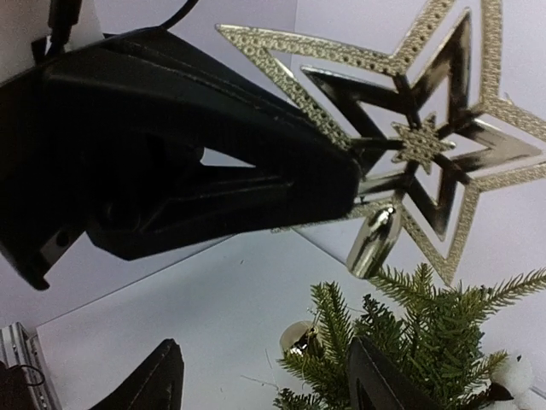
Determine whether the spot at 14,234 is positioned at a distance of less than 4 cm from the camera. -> no
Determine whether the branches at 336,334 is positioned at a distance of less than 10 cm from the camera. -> no
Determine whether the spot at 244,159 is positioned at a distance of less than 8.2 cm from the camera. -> yes
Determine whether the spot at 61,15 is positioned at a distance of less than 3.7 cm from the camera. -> no
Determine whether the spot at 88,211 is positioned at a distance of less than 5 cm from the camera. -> no
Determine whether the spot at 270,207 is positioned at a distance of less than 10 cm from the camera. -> yes
